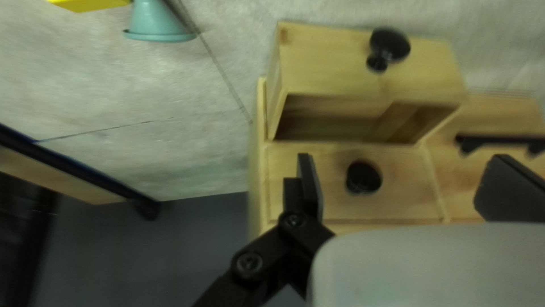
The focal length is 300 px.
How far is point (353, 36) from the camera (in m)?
0.26
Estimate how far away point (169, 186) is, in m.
0.61
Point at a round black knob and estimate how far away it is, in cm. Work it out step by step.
Pixel: (364, 181)
Opposite edges: (347, 177), (380, 177)
Apparent size = 380 - 347 = 33 px
Actual size ≈ 3.0 cm
Depth = focal length × actual size / apparent size = 300 × 3.0 / 33 = 27.3 cm
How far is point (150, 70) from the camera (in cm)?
30.6
